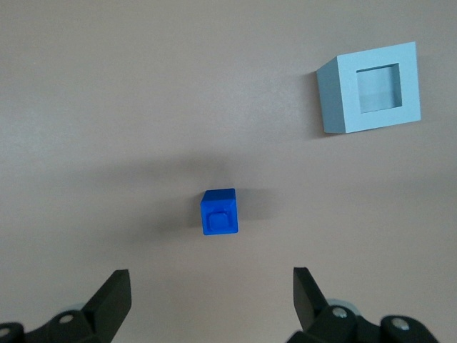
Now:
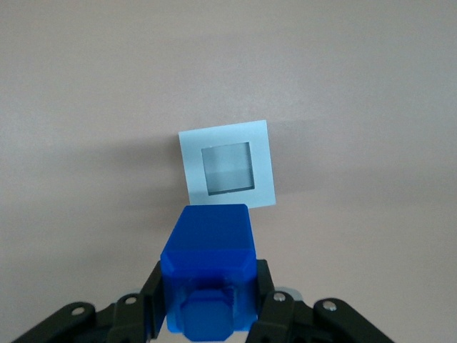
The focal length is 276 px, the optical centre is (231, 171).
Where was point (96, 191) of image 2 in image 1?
[234, 128]
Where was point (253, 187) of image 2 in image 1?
[401, 105]
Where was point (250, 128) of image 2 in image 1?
[400, 50]
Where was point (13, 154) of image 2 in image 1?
[163, 98]
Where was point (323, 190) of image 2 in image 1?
[441, 122]
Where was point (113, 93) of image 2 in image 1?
[251, 39]
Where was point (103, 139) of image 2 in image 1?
[241, 81]
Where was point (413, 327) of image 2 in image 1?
out of view
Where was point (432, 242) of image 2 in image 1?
out of view
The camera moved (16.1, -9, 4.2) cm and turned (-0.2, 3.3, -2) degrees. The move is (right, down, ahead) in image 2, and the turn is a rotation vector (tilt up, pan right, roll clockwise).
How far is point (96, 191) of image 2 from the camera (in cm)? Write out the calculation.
Match in image 1: (234, 128)
Lens distortion: small
Without the rotation = (234, 128) rotated by (0.2, -3.3, 2) degrees = (220, 127)
Disparity in x = 220 - 96 = 124 px
Pixels from centre = 220 - 231 = -11 px
Depth = (focal length · move right - pixels from centre · move ahead) / disparity = (276 · 16.1 - (-11) · 4.2) / 124 = (4443.6 - (-46.2)) / 124 = 4489.8 / 124 = 36.2 cm
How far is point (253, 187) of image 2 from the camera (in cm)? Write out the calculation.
Match in image 1: (401, 105)
Lens distortion: small
Without the rotation = (401, 105) rotated by (0.2, -3.3, 2) degrees = (382, 112)
Disparity in x = 382 - 253 = 129 px
Pixels from centre = 382 - 231 = 151 px
Depth = (focal length · move right - pixels from centre · move ahead) / disparity = (276 · 16.1 - 151 · 4.2) / 129 = (4443.6 - 634.2) / 129 = 3809.4 / 129 = 29.5 cm
